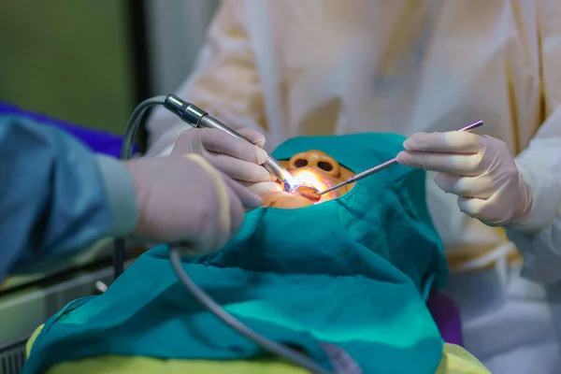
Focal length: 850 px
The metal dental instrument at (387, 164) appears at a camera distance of 0.874 m.
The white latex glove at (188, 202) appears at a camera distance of 0.729 m.
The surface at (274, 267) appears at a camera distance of 0.860 m.
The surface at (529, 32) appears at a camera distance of 1.069 m.
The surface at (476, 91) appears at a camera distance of 1.079 m.
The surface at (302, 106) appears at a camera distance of 1.186 m.
